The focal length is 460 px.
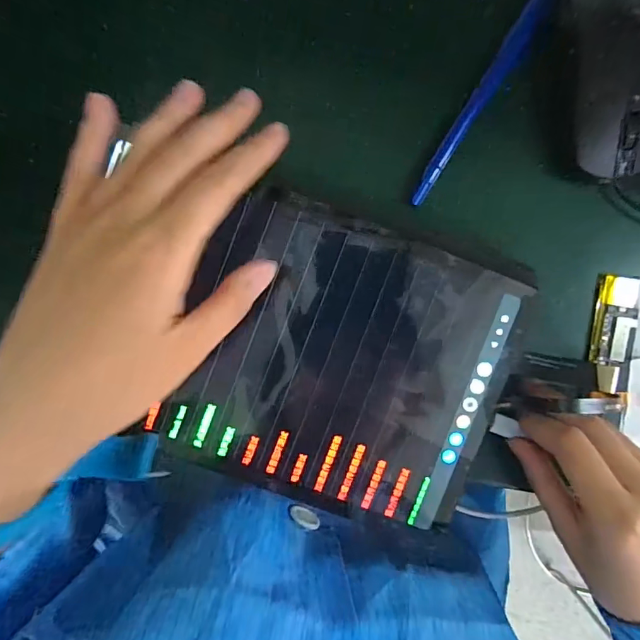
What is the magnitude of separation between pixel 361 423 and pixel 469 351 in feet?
0.23

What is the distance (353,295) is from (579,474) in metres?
0.14

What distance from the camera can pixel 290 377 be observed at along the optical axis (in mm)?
244

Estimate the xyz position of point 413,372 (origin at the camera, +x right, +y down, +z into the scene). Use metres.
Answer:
(0.050, 0.028, 0.244)

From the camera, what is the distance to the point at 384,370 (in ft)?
0.80

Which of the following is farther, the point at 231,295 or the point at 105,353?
the point at 231,295

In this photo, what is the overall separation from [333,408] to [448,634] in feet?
0.39

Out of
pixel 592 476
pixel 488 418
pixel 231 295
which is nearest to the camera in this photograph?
pixel 231 295

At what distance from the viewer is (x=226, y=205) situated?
0.573 ft

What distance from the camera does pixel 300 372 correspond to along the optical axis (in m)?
0.24

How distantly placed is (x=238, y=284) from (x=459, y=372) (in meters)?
0.13

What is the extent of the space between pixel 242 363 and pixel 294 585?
107 mm

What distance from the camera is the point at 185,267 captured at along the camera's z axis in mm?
166

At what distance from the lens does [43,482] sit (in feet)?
0.57

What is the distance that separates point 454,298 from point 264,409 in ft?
0.38

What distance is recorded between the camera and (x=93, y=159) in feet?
0.60

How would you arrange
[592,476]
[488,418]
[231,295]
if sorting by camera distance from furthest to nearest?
[488,418] > [592,476] > [231,295]

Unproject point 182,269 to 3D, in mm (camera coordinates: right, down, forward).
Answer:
(-49, -18, 165)

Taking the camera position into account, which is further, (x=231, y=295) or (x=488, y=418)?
(x=488, y=418)

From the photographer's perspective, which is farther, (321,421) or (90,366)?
(321,421)

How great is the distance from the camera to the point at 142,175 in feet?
0.56

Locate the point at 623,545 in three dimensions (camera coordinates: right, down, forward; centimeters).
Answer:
(13.4, 9.9, 19.9)

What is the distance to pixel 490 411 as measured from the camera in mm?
245
